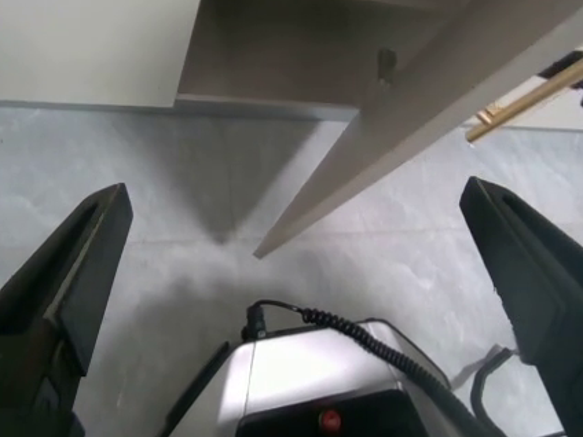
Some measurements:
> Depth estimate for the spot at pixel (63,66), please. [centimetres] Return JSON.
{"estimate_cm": 62.5}
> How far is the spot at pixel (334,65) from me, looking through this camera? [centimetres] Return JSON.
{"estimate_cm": 90.2}
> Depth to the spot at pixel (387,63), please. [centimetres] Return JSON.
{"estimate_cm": 80.0}
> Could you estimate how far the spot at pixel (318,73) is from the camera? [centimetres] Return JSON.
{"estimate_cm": 88.3}
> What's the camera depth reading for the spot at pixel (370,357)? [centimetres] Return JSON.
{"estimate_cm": 63.8}
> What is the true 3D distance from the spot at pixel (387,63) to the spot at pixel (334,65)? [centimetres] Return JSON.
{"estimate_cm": 13.5}
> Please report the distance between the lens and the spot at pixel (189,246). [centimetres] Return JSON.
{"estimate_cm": 83.5}
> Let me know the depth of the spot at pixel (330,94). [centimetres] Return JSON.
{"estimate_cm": 87.4}
